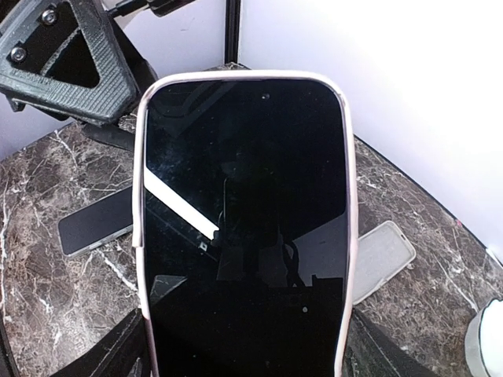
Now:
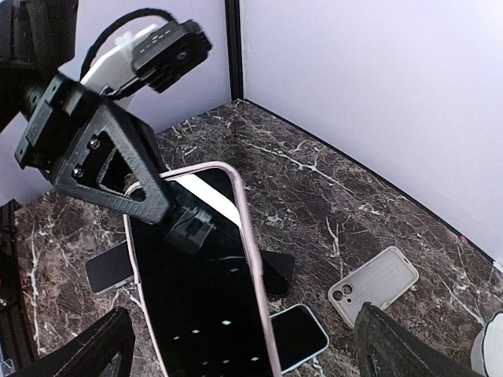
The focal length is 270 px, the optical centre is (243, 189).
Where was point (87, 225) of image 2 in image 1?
[63, 182]
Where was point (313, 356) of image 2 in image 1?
hidden
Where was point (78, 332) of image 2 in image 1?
[48, 300]
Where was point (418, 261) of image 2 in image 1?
[415, 239]
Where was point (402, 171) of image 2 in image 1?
[399, 147]
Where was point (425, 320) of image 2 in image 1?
[421, 301]
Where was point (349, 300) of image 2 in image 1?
hidden
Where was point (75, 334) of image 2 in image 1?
[44, 301]
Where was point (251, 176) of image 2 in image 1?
hidden
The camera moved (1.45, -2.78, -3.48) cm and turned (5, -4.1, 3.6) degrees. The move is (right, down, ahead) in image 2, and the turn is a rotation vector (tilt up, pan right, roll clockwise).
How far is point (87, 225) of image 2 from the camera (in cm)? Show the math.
Same point in image 1: (63, 182)
Lens distortion: too large to triangulate
Depth ≈ 45.6 cm
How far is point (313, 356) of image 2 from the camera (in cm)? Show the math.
Same point in image 1: hidden, so can't triangulate
Depth ≈ 29.5 cm
